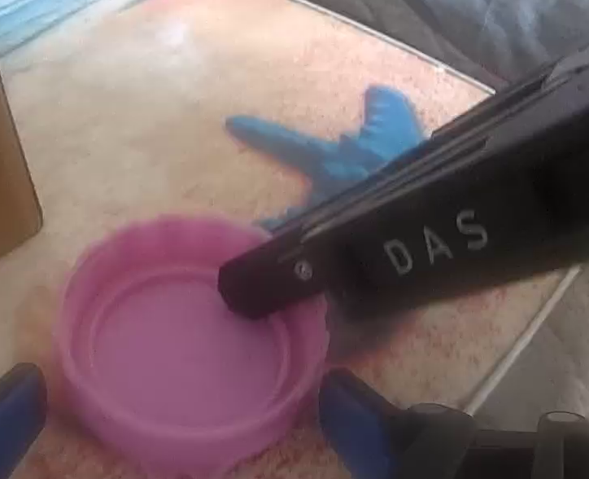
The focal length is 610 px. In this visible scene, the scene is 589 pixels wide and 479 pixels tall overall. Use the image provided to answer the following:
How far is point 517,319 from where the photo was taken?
188 mm

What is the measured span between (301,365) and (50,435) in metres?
0.070

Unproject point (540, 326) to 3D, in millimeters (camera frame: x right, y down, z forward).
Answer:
(81, 28, 188)

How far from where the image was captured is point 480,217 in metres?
0.079

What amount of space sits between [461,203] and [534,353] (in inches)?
4.76

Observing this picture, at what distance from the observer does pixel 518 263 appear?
0.261ft

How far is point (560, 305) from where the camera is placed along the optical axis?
0.195m

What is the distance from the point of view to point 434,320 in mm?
185

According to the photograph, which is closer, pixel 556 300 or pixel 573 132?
pixel 573 132

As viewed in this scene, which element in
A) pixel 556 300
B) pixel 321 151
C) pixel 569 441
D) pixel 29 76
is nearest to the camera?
pixel 569 441

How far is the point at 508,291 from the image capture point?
19.5 centimetres

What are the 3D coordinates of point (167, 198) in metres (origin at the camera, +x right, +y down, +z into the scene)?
(-0.045, -0.015, 0.213)

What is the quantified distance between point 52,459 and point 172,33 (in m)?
0.222

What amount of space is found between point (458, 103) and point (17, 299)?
0.200 m

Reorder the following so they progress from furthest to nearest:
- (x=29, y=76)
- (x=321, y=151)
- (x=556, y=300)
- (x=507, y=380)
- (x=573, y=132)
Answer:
1. (x=29, y=76)
2. (x=321, y=151)
3. (x=556, y=300)
4. (x=507, y=380)
5. (x=573, y=132)

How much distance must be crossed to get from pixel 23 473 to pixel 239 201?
11.7cm

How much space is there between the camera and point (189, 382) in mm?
148

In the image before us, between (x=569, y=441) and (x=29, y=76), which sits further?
(x=29, y=76)

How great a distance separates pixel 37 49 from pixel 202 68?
90 millimetres

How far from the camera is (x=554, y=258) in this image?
7.6cm

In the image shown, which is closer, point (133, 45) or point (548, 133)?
point (548, 133)

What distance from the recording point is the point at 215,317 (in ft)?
0.523

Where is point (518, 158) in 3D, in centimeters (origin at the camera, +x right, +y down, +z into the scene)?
(2.8, -1.0, 7.1)
